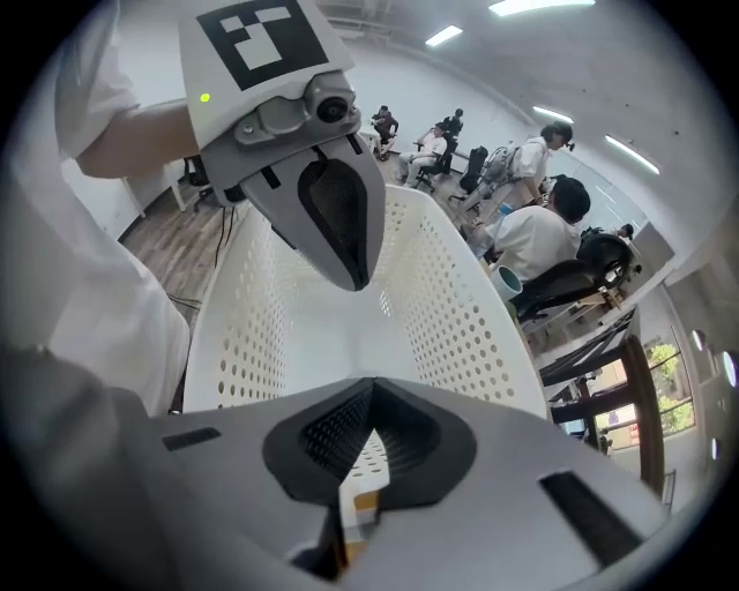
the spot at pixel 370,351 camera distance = 35.8cm.
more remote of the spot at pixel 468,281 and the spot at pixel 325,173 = The spot at pixel 468,281.
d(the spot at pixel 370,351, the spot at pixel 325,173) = 32.7cm.
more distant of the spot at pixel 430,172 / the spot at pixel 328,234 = The spot at pixel 430,172.
